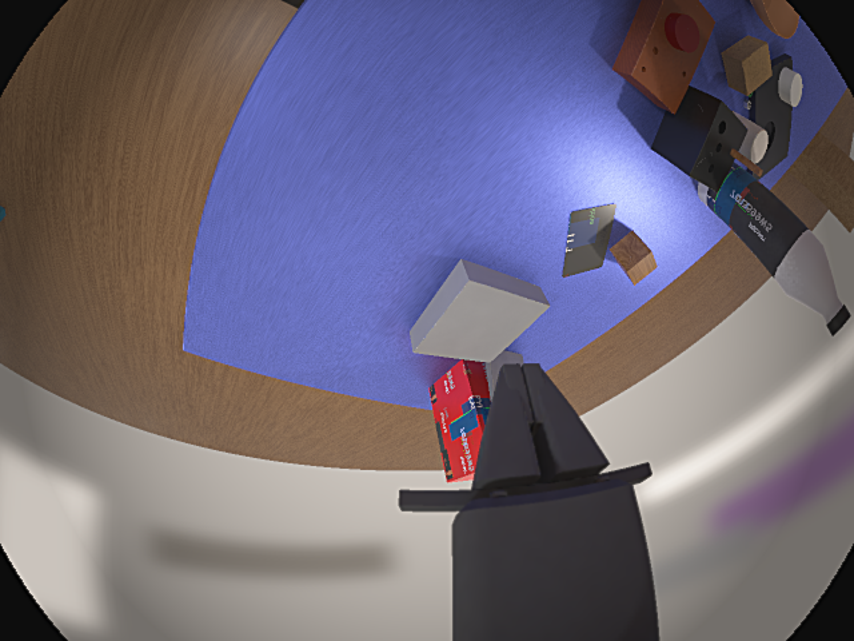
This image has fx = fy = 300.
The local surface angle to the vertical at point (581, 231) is 90°.
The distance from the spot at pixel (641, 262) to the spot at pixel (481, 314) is 0.176 metres.
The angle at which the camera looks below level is 38°.
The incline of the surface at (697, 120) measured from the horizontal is 90°.
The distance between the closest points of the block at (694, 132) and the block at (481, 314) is 0.184 metres.
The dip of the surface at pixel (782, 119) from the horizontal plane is 0°.
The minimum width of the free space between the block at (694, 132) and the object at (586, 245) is 0.065 metres.
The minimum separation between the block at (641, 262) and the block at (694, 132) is 0.089 metres.
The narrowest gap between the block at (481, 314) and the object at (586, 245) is 0.027 metres.
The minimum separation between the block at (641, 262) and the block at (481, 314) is 0.089 metres.
